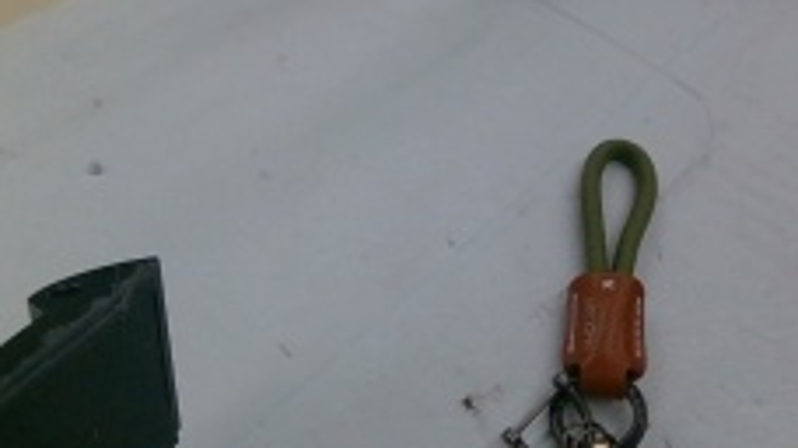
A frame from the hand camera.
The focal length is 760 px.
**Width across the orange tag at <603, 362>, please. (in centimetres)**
approximately 2.2 cm

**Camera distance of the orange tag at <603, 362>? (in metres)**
approximately 0.219 m

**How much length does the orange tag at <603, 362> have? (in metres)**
approximately 0.039 m

